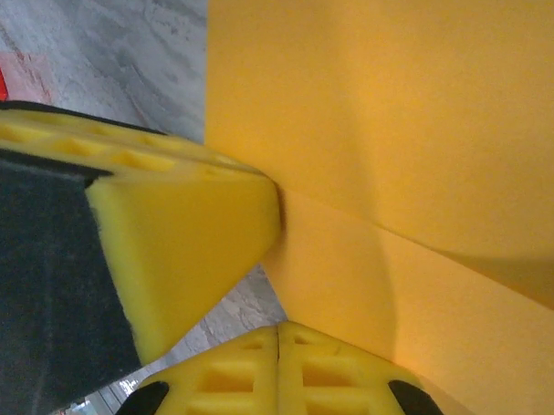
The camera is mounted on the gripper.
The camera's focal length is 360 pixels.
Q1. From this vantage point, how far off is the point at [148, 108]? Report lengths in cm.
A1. 11.5

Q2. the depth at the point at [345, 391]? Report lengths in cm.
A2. 6.0

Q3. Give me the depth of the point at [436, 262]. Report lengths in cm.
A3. 6.0

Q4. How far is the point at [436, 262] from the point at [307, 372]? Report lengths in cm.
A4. 3.4

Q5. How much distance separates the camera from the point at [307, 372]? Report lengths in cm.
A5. 7.1

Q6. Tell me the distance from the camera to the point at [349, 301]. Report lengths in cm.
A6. 7.6

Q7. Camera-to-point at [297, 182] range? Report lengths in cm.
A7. 7.8

